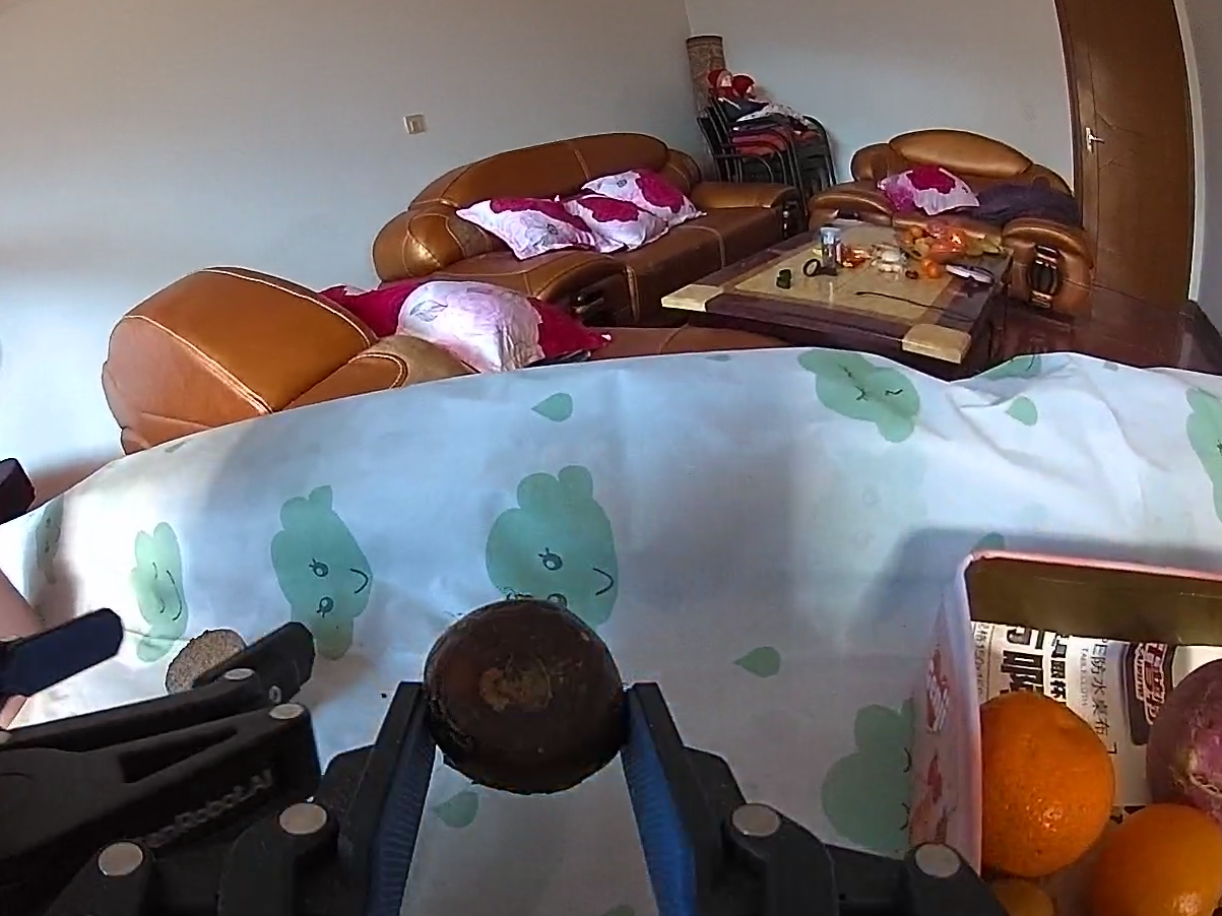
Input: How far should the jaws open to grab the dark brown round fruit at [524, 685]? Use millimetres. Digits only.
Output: 36
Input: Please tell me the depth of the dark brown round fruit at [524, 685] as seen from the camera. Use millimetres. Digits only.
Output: 111
